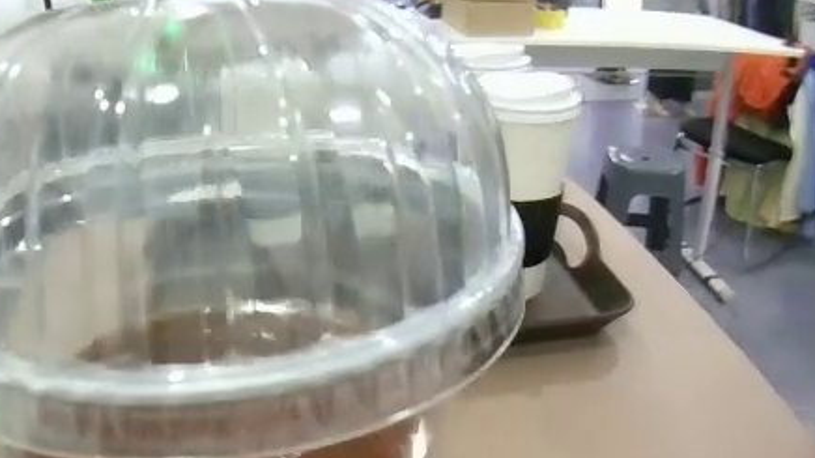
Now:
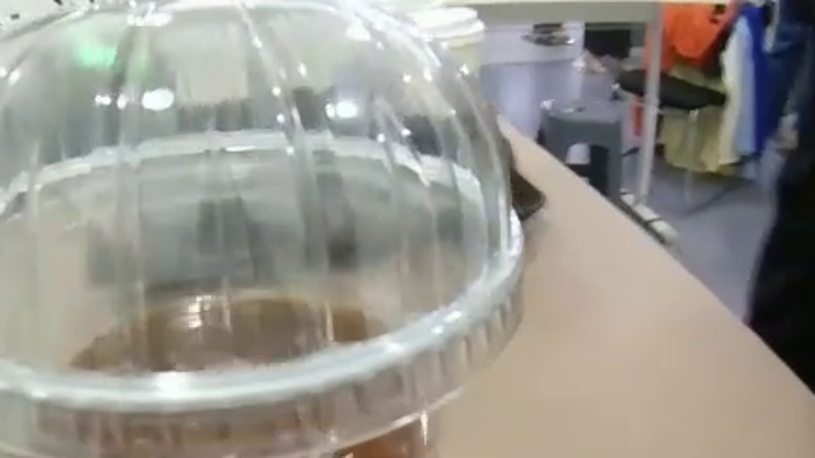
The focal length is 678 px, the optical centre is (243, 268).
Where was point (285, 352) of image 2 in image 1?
moved
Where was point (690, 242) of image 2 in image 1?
[747, 302]
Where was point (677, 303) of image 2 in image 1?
[765, 433]
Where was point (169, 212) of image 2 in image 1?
moved
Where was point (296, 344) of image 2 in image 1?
moved
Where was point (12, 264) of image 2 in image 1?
moved
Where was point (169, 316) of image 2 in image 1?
moved
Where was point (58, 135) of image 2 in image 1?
moved
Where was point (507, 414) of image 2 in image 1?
out of view
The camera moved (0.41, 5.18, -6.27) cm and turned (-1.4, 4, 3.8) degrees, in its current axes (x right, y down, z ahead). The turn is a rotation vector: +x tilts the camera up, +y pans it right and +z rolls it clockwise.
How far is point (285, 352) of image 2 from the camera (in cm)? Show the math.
In image 1: it moved, so can't triangulate
Depth ≈ 8.0 cm
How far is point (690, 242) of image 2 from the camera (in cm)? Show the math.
In image 1: (747, 302)
Lens distortion: too large to triangulate
Depth ≈ 203.9 cm
